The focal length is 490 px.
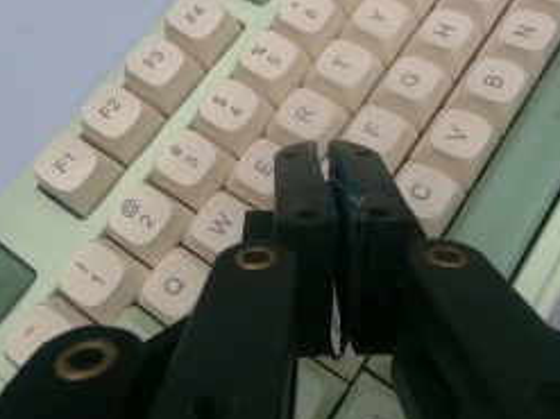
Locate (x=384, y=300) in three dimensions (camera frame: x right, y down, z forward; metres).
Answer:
(0.018, 0.016, 0.085)

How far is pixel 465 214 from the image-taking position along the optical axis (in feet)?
0.388

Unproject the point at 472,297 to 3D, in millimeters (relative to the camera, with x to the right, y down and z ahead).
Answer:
(27, 12, 67)

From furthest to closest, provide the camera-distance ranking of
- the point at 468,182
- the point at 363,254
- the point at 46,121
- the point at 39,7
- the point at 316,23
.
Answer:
the point at 39,7, the point at 46,121, the point at 316,23, the point at 468,182, the point at 363,254

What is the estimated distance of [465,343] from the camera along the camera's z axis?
2.33 inches

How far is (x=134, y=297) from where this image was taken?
125 millimetres

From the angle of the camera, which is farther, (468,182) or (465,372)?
(468,182)

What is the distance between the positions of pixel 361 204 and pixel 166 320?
6.1 cm

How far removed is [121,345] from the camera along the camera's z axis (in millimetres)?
64

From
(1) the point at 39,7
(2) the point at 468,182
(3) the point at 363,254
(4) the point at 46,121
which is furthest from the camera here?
(1) the point at 39,7

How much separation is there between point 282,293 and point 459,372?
1.00 inches

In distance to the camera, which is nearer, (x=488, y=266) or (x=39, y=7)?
(x=488, y=266)

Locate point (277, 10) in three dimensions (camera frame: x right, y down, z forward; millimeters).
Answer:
(-1, -58, 144)

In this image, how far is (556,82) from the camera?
0.410 feet

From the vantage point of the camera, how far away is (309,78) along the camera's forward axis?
0.139 m

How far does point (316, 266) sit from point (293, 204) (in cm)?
1.2

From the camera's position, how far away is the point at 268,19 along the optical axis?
153mm

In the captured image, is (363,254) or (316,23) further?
(316,23)

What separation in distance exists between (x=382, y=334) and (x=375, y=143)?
56mm

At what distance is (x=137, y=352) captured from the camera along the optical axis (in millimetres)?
63

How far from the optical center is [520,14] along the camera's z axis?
13.4 cm

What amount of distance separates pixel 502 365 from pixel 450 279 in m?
0.018

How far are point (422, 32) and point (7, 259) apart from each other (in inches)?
5.06
